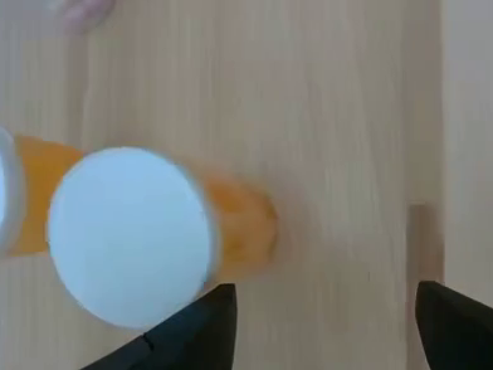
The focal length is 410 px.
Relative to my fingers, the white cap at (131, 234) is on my left.
